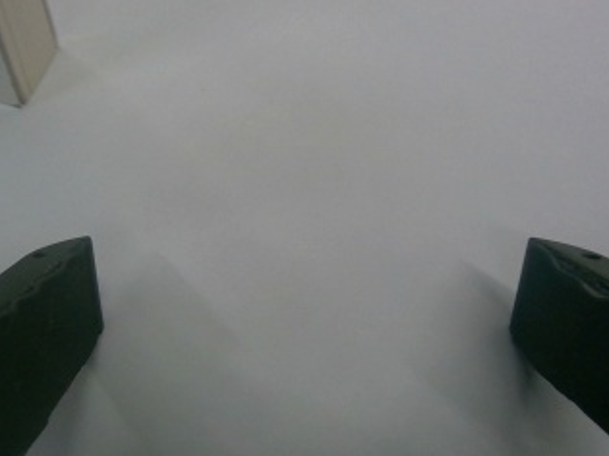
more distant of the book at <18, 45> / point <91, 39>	point <91, 39>
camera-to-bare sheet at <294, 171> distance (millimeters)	113
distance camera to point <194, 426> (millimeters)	83
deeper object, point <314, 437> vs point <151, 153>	point <151, 153>
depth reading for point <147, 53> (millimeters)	128
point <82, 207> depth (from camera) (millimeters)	103
